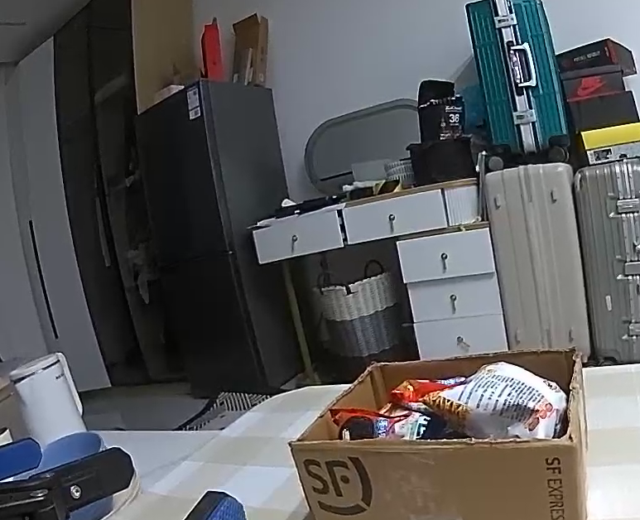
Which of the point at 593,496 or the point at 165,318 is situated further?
the point at 165,318

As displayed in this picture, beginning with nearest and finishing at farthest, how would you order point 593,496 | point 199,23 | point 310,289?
point 593,496 → point 310,289 → point 199,23

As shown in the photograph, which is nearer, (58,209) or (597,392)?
(597,392)

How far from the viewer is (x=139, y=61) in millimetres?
2587

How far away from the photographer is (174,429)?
2.16 metres

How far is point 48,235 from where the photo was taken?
3119 millimetres

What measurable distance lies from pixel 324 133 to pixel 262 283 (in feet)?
2.53

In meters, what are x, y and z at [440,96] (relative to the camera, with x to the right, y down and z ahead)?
(0.420, -0.632, 1.829)

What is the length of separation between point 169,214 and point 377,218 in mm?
1114

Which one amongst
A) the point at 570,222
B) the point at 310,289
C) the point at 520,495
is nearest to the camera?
the point at 520,495

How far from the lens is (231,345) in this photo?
233.2 centimetres

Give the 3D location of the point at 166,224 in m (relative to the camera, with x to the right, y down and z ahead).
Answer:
(-0.777, -0.197, 2.484)

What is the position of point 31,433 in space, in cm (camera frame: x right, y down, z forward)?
(-67.5, 33.5, 96.8)

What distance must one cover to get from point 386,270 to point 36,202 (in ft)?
8.41

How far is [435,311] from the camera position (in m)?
1.87

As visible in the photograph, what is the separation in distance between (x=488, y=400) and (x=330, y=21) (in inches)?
98.83

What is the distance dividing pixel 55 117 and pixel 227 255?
1.88 metres

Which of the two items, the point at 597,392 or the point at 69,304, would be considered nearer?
the point at 597,392

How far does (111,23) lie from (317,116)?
1479 millimetres

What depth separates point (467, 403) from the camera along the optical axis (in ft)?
1.02

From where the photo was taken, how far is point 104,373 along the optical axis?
304.6cm

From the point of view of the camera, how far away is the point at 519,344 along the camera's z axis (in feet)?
5.63

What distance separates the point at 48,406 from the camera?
3.229ft
